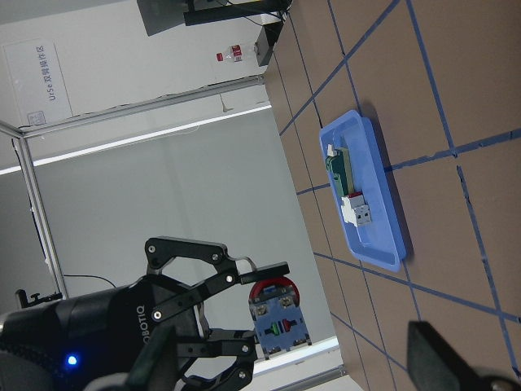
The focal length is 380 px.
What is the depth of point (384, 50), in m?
0.629
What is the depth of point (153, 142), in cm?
244.7
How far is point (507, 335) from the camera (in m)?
0.526
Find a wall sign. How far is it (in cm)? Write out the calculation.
Pixel: (37, 81)
Opposite edges: (13, 88), (62, 75)
Apparent size = √((62 − 13)² + (88 − 75)²) = 51 px
Real size ≈ 30.5 cm
Depth = focal length × real size ÷ apparent size = 380 × 30.5 ÷ 51 = 227.3 cm
